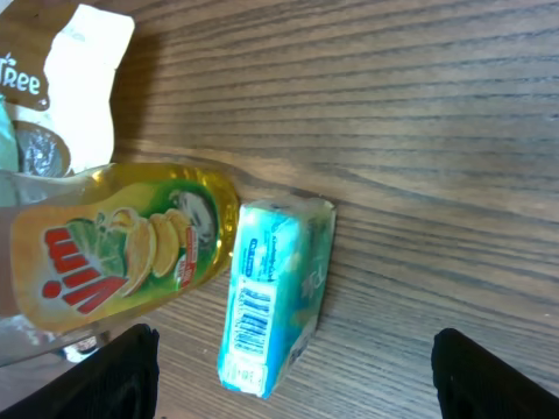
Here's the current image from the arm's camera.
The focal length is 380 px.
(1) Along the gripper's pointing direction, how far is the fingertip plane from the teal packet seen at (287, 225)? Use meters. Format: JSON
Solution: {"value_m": 0.051}
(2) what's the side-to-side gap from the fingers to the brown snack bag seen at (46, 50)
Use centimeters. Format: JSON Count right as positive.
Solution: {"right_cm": -13.9}
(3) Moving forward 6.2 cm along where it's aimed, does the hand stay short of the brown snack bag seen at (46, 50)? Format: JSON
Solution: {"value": true}
